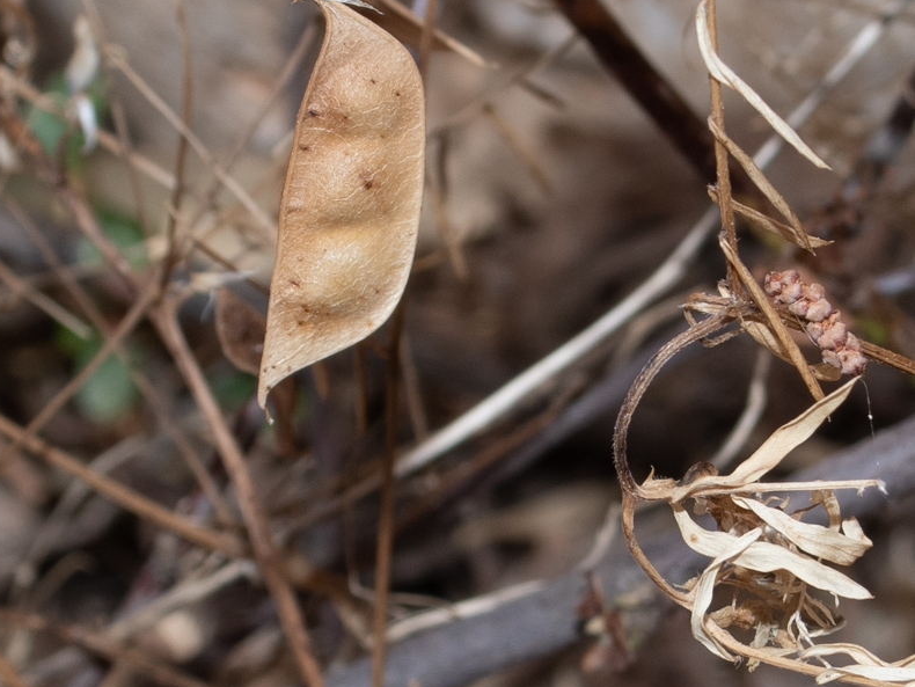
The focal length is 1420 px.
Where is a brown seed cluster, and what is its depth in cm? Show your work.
Pixel: (817, 320)
Edges: (771, 271), (863, 371)
Size in pixels = √((863 − 771)² + (371 − 271)²) = 136 px
Real size ≈ 1.4 cm
Depth = focal length × real size ÷ size in pixels = 1420 × 1.4 ÷ 136 = 14.6 cm
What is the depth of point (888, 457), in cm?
18.8
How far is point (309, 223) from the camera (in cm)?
15.1
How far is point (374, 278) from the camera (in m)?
0.150
